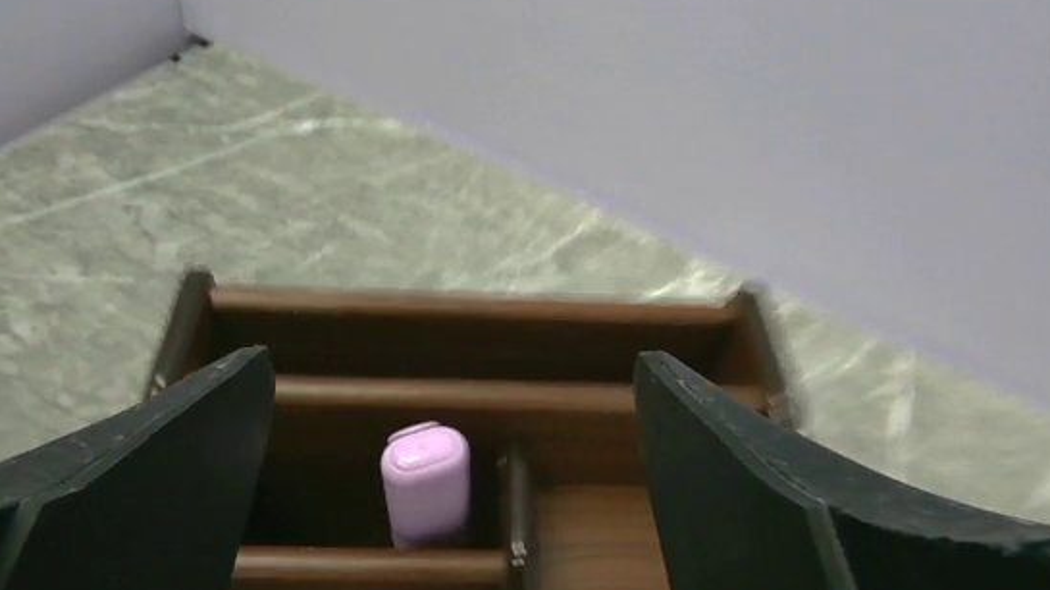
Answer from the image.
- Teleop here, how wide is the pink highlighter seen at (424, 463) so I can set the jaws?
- 2.4 cm
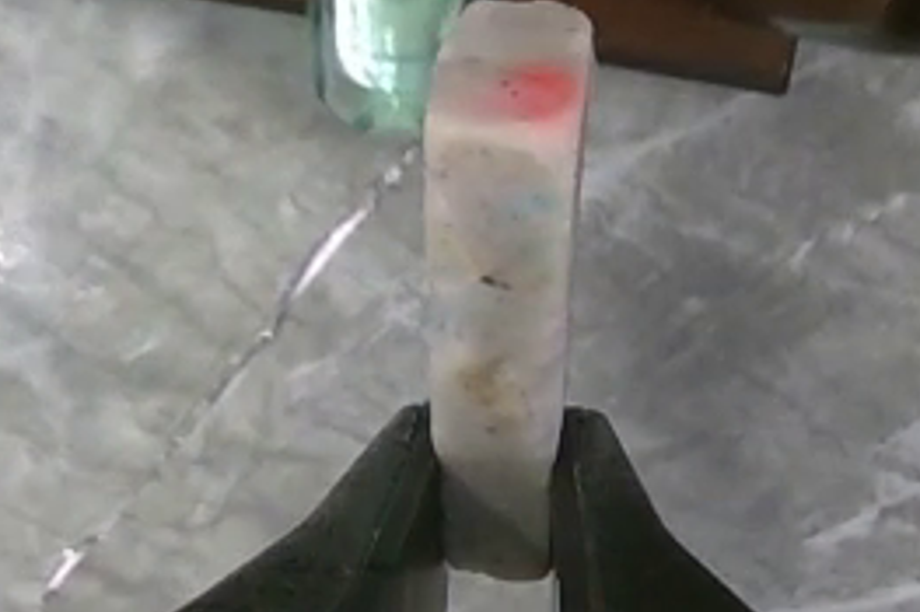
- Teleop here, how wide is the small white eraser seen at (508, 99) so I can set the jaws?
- 1.3 cm
